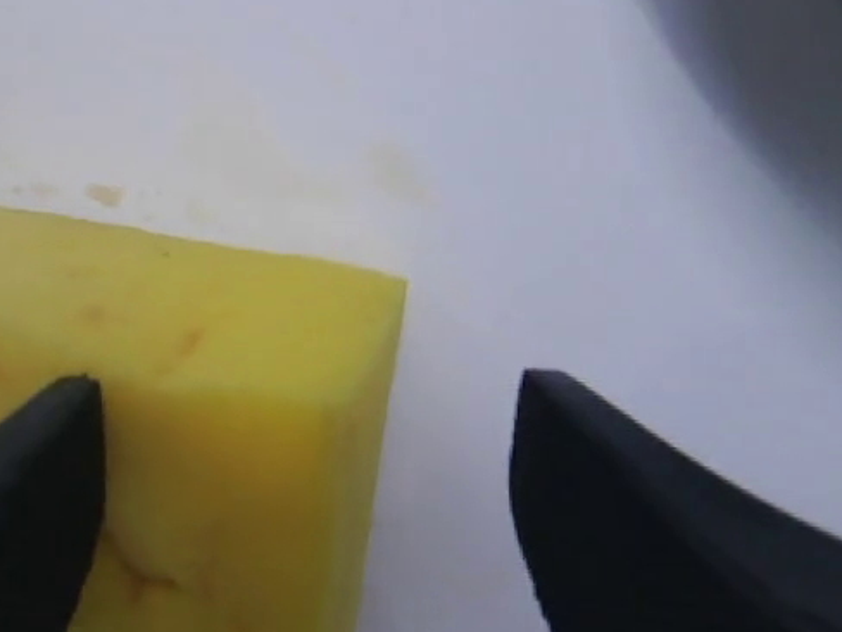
> If the gripper were to line up with the spill seen at (106, 194), would it shift left or right?
For the spill seen at (106, 194), it's left.
> How far in front of the end effector tip, along its axis, is the spill seen at (106, 194)?
About 7.1 cm along the axis.
